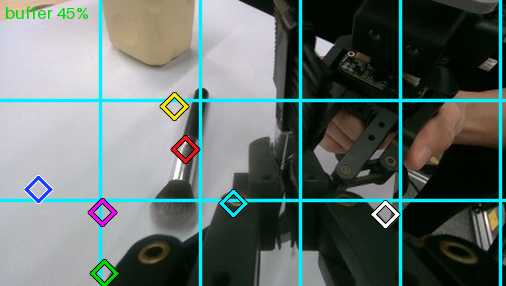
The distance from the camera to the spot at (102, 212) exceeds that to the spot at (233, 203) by 0.132 m.
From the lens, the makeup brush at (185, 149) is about 0.239 m away.
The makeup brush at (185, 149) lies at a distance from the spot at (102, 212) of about 0.083 m.
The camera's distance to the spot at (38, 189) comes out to 0.202 m.
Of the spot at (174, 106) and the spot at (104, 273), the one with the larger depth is the spot at (174, 106).
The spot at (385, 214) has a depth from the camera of 0.271 m.
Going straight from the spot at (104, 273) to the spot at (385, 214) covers 0.261 m.
